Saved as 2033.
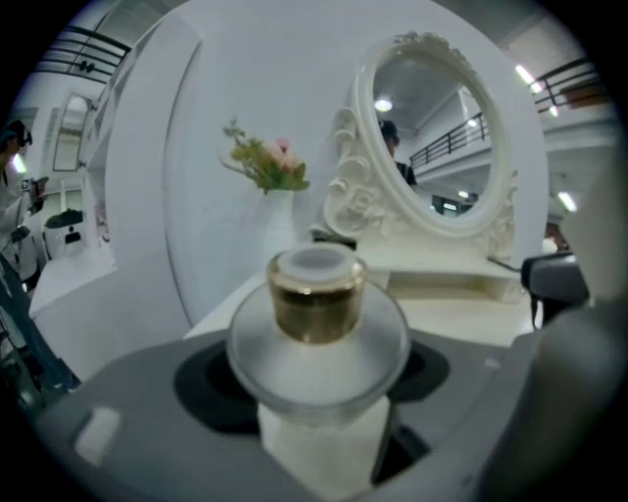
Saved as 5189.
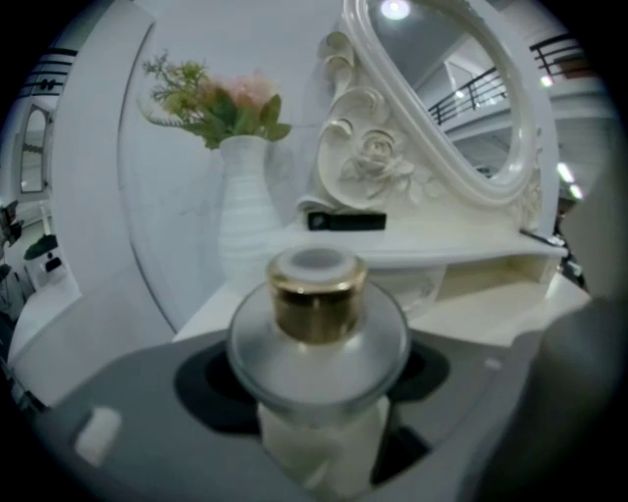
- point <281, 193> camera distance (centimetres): 24.8
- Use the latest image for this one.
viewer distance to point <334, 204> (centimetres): 20.6
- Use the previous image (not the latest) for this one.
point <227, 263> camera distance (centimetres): 47.3
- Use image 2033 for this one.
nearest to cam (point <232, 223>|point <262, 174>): point <262, 174>
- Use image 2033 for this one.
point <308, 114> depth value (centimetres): 30.6
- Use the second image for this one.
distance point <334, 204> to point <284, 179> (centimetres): 10.3
